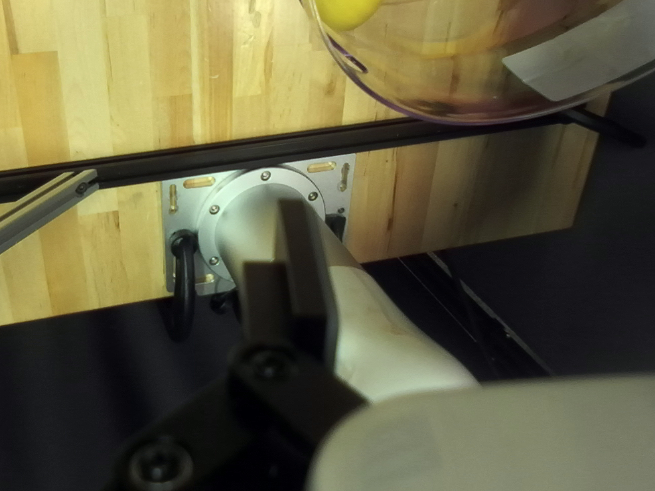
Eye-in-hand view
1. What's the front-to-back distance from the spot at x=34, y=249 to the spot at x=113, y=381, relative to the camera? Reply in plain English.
The depth offset of the spot at x=113, y=381 relative to the spot at x=34, y=249 is 253 mm.
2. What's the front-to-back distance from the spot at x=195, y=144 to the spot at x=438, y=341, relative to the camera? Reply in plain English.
The depth offset of the spot at x=438, y=341 relative to the spot at x=195, y=144 is 358 mm.
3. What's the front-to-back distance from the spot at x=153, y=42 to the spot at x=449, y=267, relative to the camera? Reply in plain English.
The depth offset of the spot at x=449, y=267 relative to the spot at x=153, y=42 is 496 mm.
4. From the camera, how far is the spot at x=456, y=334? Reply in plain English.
The spot at x=456, y=334 lies at roughly 977 mm from the camera.
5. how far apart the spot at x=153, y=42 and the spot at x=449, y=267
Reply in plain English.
The distance of the spot at x=153, y=42 from the spot at x=449, y=267 is about 613 mm.
